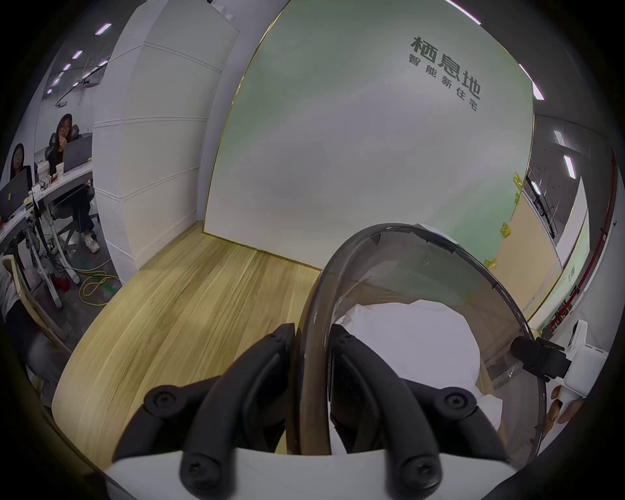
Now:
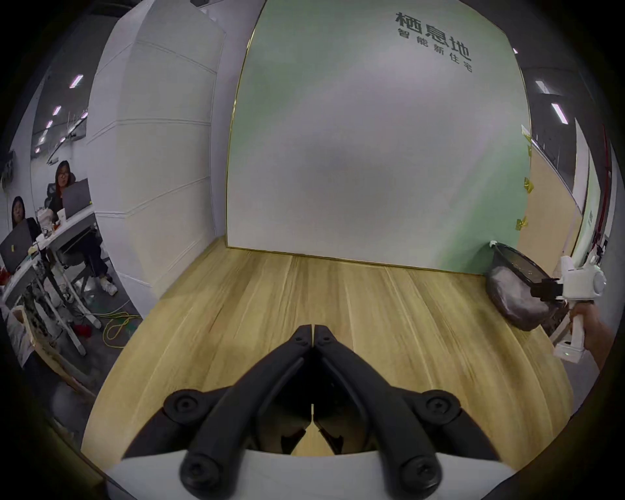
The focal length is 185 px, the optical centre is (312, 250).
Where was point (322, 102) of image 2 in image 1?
[309, 118]
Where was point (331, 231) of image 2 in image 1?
[293, 237]
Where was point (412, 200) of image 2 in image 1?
[374, 223]
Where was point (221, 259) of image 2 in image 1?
[195, 243]
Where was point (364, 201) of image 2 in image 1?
[327, 216]
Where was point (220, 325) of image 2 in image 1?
[183, 300]
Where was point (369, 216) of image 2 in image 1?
[330, 230]
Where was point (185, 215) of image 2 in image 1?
[170, 201]
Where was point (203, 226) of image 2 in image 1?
[186, 210]
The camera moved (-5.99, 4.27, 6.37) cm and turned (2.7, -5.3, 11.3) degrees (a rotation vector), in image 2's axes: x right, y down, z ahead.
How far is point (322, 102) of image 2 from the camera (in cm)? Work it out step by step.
Same point in image 1: (309, 118)
Lens distortion: too large to triangulate
Depth by eye ≈ 35.6 cm
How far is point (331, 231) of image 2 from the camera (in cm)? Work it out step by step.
Same point in image 1: (293, 237)
Lens distortion: small
With the camera's turn undone = (293, 237) rotated by (-2.7, 5.3, -11.3) degrees = (309, 248)
Shift in x = 309 - 331 = -22 px
Pixels from centre = 309 - 312 = -3 px
Depth = (focal length · move right - pixels from centre · move ahead) / shift = (185 · (-5.99) - (-3) · 6.37) / (-22) = (-1108.15 - (-19.11)) / (-22) = -1089.04 / (-22) = 49.5 cm
